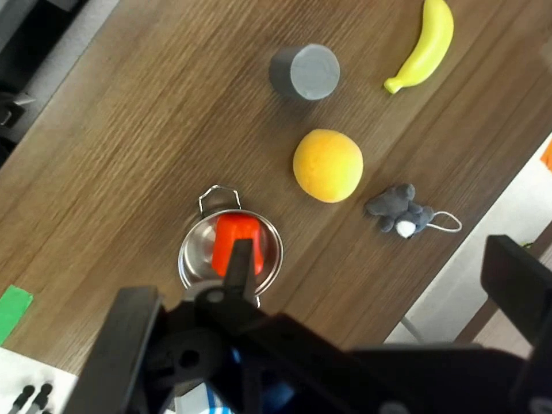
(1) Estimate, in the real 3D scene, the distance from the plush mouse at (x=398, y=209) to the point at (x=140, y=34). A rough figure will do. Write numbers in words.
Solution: twenty-eight centimetres
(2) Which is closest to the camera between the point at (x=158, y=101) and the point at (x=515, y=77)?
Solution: the point at (x=158, y=101)
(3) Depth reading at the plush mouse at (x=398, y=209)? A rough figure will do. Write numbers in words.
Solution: forty-one centimetres
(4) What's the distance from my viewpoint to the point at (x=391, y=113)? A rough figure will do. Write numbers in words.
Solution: forty-three centimetres
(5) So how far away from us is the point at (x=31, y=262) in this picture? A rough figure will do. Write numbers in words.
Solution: thirty-eight centimetres
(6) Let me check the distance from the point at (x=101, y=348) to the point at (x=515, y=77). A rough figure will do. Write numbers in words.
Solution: fifty centimetres
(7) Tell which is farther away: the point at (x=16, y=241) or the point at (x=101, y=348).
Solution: the point at (x=16, y=241)
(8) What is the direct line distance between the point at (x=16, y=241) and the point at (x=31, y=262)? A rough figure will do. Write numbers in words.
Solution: two centimetres
